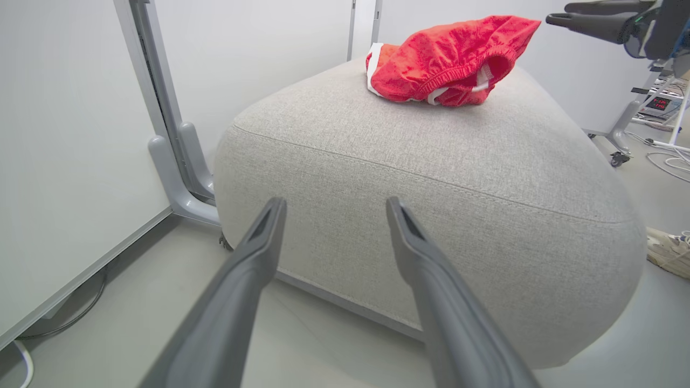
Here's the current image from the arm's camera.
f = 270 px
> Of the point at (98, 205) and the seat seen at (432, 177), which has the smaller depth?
the seat seen at (432, 177)
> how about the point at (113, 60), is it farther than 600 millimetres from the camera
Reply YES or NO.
NO
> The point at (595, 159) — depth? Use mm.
297 millimetres
